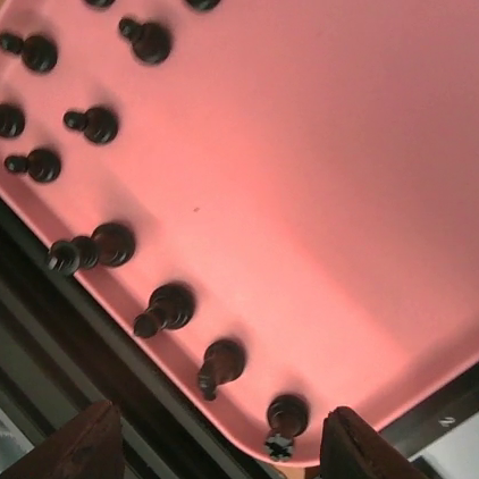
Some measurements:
1. How should I move — left/right, up/down — so the gripper aims at the pink tray at pixel (354, 170)?
A. right 0.05 metres, up 0.04 metres
B. left 0.05 metres, down 0.04 metres
C. right 0.05 metres, down 0.04 metres
D. left 0.05 metres, up 0.04 metres
A
2. Left/right offset of the black pawn at pixel (150, 40) with respect to the end effector?
A. left 0.03 metres
B. right 0.03 metres
A
3. Along the approach direction, how far must the gripper still advance to reach the black pawn at pixel (150, 40)?
A. 0.02 metres
B. 0.06 metres
C. 0.03 metres
D. 0.11 metres
D
4. Suppose you drive the end effector forward by 0.04 metres. Would you still come up short of the pink tray at pixel (354, 170)?
A. Yes
B. No
A
